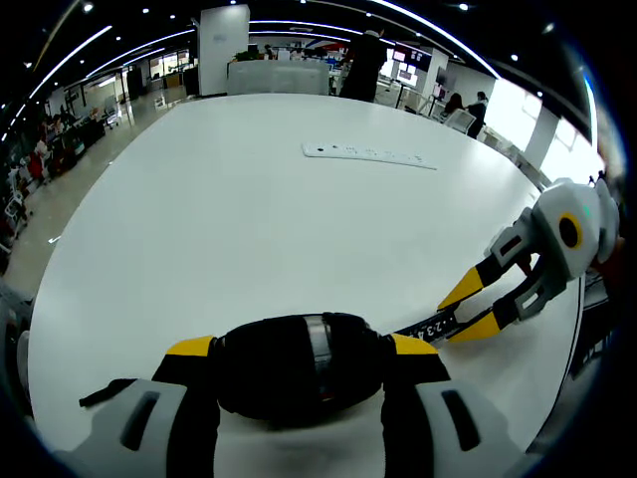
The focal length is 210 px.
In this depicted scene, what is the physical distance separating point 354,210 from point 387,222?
44mm

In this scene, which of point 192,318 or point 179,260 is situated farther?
point 179,260

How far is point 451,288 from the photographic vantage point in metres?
0.197

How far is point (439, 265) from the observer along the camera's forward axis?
216 mm

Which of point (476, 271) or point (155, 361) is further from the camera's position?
point (476, 271)

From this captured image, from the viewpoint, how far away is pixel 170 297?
15.5 cm

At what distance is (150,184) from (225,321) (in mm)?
259

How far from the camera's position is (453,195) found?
332 mm

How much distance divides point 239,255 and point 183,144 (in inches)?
12.79

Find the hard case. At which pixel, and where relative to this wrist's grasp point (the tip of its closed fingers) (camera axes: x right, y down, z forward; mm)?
(299, 383), offset (-8, -8, -51)

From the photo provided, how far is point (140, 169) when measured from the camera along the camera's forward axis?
0.279 m

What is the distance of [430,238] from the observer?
0.243 metres

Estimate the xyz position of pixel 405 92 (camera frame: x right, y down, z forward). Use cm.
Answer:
(187.2, -300.7, 303.9)

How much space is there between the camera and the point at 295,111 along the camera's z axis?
0.522 metres

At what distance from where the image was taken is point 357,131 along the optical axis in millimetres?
458

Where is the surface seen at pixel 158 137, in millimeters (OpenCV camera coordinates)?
(-378, -266, 374)

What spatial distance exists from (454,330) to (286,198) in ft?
0.766

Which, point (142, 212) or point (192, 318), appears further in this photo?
point (142, 212)
